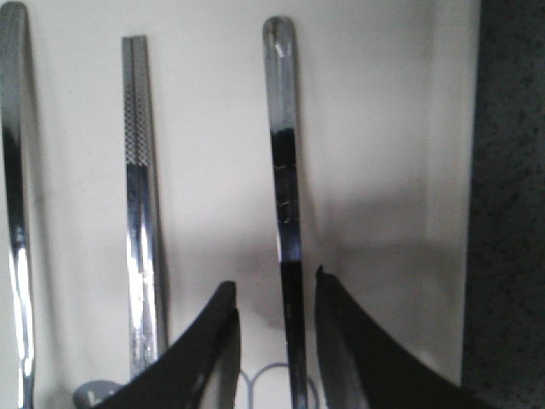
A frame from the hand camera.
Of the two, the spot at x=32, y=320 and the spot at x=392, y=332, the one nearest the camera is the spot at x=392, y=332.
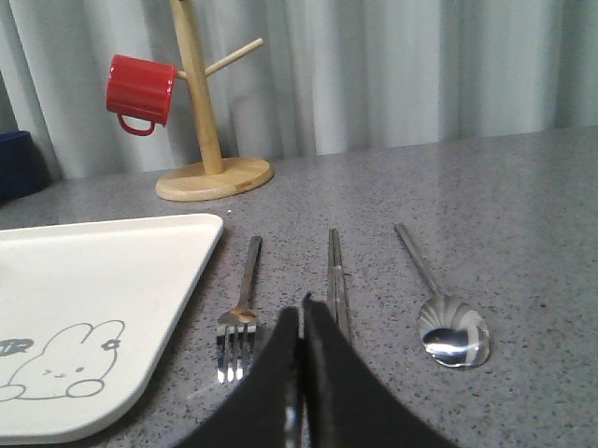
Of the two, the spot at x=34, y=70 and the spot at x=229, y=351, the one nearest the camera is the spot at x=229, y=351.
